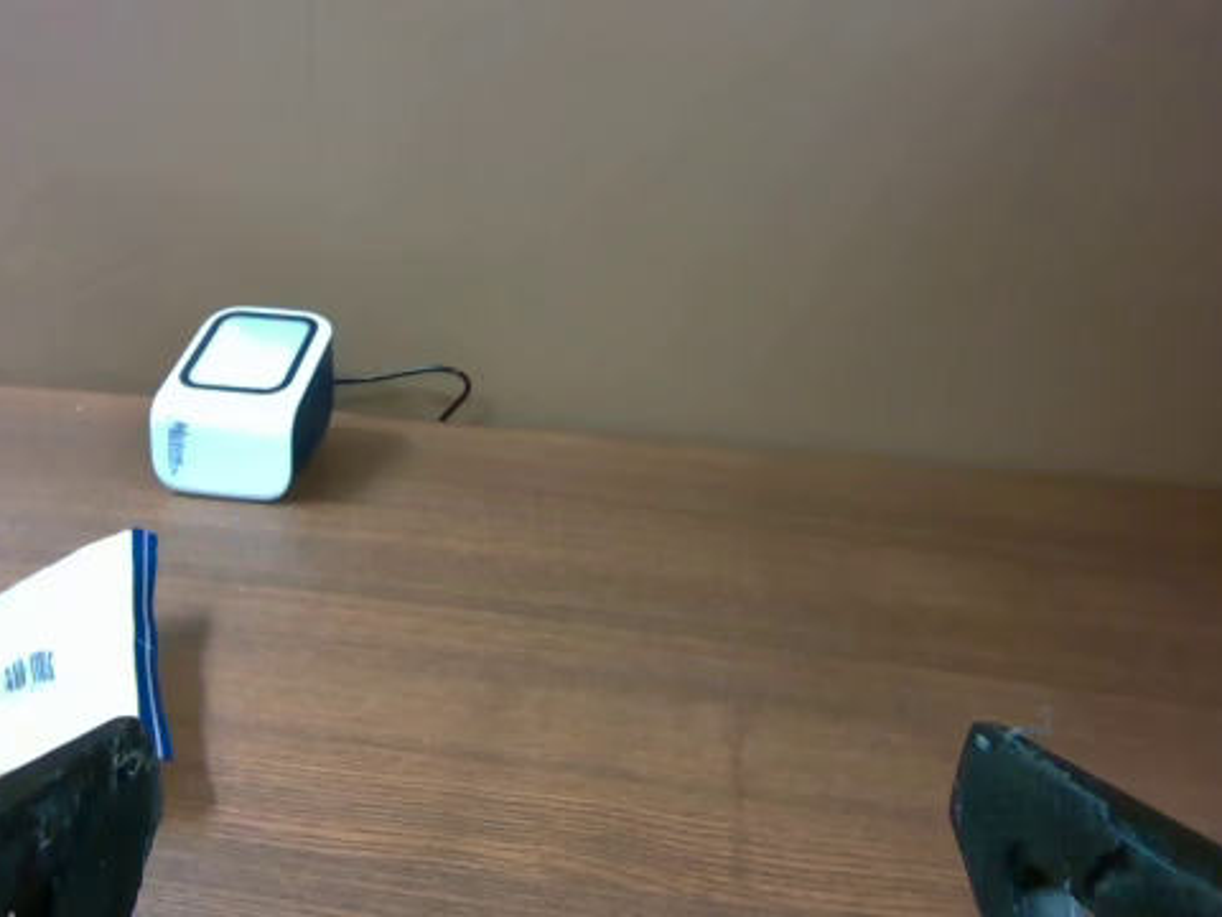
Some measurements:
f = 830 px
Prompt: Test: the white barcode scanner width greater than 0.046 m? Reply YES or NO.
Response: YES.

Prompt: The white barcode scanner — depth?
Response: 0.500 m.

